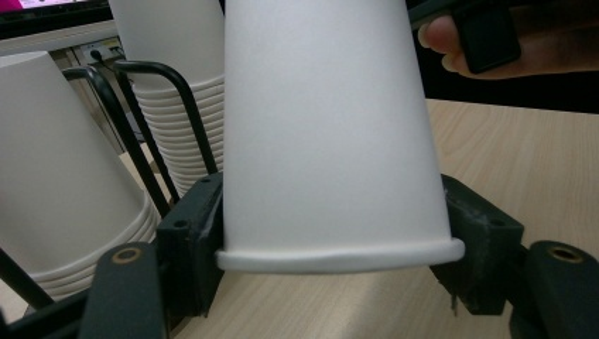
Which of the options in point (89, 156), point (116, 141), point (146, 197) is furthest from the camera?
point (116, 141)

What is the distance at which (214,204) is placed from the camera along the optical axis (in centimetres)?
7.9

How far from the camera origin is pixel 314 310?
6.73 inches

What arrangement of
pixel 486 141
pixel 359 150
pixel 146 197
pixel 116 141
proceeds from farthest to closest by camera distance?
pixel 116 141 > pixel 486 141 > pixel 146 197 > pixel 359 150

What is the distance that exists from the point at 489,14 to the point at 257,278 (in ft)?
0.598

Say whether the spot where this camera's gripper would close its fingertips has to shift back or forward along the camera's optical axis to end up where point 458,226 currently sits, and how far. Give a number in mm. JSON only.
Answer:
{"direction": "back", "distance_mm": 41}

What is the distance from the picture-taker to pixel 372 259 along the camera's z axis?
0.057 metres

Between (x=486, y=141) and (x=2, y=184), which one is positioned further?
(x=486, y=141)

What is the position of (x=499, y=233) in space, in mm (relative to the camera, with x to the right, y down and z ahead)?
(41, 13, 63)

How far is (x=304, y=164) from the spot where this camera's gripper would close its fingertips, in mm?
55

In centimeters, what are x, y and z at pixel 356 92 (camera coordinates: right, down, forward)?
(1.1, -1.5, 6.1)

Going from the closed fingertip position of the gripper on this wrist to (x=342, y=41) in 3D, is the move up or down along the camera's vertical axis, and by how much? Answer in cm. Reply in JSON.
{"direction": "up", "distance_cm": 3.3}

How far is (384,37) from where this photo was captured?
0.214ft

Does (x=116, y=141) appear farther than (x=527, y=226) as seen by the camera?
Yes

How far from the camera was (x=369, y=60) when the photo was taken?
0.063 metres

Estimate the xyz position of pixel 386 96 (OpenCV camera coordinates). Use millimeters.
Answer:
(18, -15, 62)

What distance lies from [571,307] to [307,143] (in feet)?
0.166

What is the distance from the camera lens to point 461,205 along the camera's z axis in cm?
7.3

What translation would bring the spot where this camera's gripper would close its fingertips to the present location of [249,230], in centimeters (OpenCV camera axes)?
(-2.0, 0.6, -4.8)

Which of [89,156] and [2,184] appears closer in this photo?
[2,184]

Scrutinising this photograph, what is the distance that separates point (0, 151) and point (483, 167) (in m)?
0.305

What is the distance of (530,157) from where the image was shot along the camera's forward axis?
10.17 inches

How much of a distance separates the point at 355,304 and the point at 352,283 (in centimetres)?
1.4

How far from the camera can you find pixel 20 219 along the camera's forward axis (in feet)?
0.430

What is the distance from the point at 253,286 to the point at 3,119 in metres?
0.145

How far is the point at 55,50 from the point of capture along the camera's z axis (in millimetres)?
1264

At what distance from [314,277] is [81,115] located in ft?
0.502
